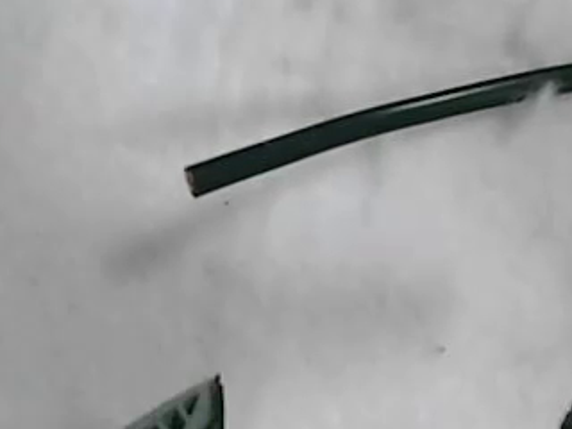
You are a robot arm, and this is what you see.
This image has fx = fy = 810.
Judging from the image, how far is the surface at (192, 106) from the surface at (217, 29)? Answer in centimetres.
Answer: 1.6cm
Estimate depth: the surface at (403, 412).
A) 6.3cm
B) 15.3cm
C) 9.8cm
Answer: B) 15.3cm
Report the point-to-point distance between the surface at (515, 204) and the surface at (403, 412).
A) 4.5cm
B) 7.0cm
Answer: A) 4.5cm
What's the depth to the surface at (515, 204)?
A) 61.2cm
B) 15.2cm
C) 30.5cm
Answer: B) 15.2cm
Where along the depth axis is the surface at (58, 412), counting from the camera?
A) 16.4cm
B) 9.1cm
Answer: A) 16.4cm
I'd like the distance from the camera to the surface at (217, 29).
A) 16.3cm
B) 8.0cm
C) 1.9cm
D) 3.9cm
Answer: A) 16.3cm
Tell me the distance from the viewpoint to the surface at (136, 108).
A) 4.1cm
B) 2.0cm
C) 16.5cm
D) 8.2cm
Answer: C) 16.5cm
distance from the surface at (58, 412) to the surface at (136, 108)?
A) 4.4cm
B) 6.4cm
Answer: B) 6.4cm
